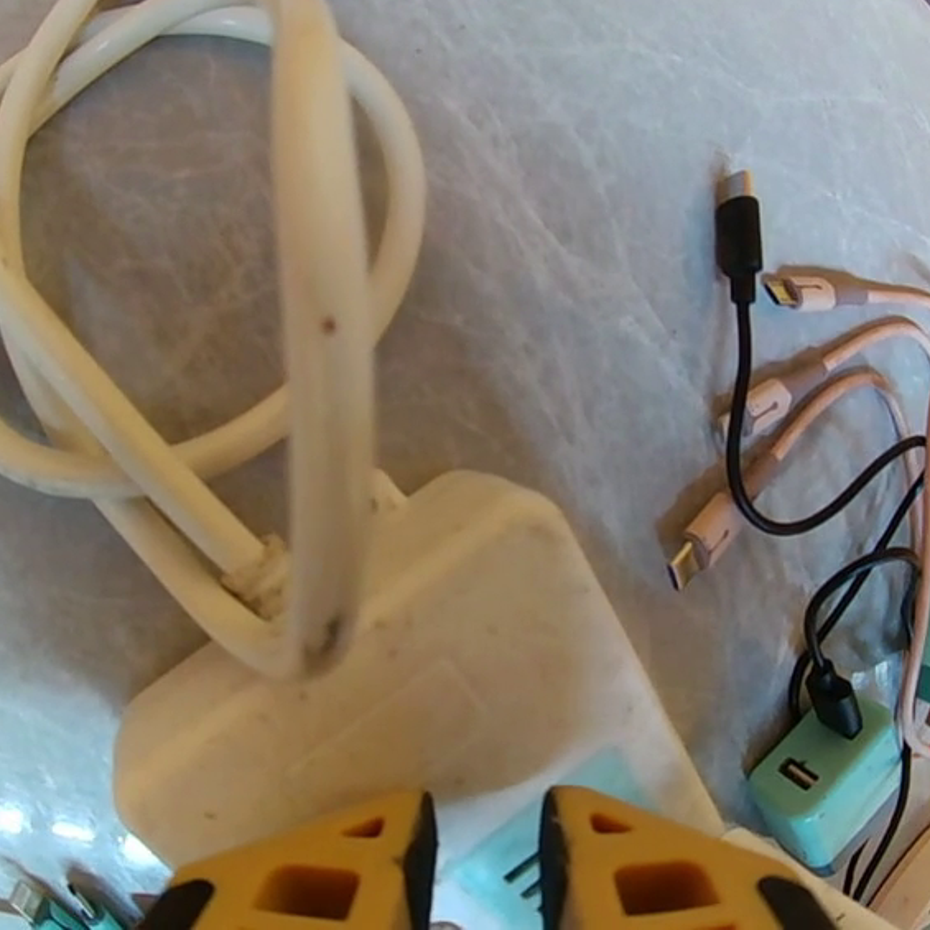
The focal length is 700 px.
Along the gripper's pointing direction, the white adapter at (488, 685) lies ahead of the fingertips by 0.01 m.
